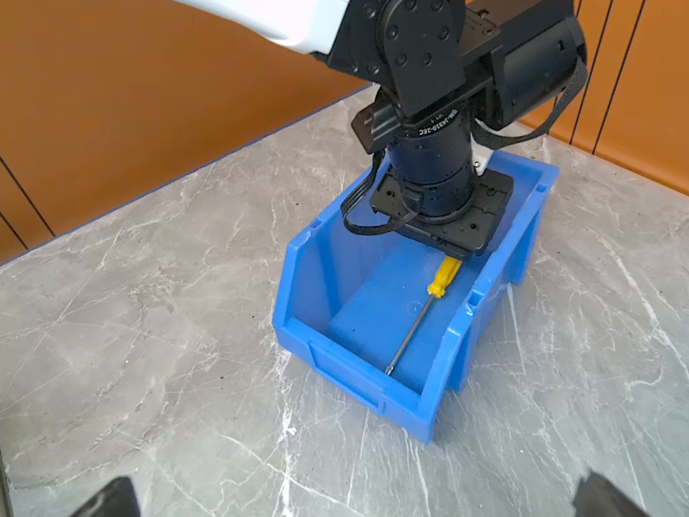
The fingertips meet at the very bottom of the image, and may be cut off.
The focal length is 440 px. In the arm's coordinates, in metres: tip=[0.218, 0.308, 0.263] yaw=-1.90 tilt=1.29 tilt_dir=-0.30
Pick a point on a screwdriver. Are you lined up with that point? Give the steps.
Screwdriver: pixel (442, 277)
Going straight down, the gripper lands: below the image
Gap right in the image: about 0.073 m
Gap up in the image: about 0.281 m
Image right, in the arm's axes = (cos(yaw), sin(yaw)) = (cos(-1.90), sin(-1.90)) = (-0.323, -0.946)
Image up, in the arm's axes = (-sin(yaw), cos(yaw)) = (0.946, -0.323)
Move = gap right * image right + gap up * image up = 0.073 * (-0.323, -0.946) + 0.281 * (0.946, -0.323) = (0.242, -0.160) m
New position = tip + move = (0.218, 0.308) + (0.242, -0.160) = (0.460, 0.148) m
Length of the move = sqrt(0.242^2 + (-0.160)^2) = 0.290 m
Lined up (within 0.02 m)? 0.290 >= 0.02, so no
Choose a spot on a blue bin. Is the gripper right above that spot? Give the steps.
Blue bin: pixel (355, 381)
Going straight down, the gripper lands: below the image
Gap right in the image: about -0.014 m
Gap up in the image: about 0.154 m
Image right, in the arm's axes = (cos(yaw), sin(yaw)) = (cos(-1.90), sin(-1.90)) = (-0.323, -0.946)
Image up, in the arm's axes = (-sin(yaw), cos(yaw)) = (0.946, -0.323)
Move = gap right * image right + gap up * image up = -0.014 * (-0.323, -0.946) + 0.154 * (0.946, -0.323) = (0.150, -0.036) m
New position = tip + move = (0.218, 0.308) + (0.150, -0.036) = (0.368, 0.272) m
Length of the move = sqrt(0.150^2 + (-0.036)^2) = 0.154 m
Lined up (within 0.02 m)? 0.154 >= 0.02, so no
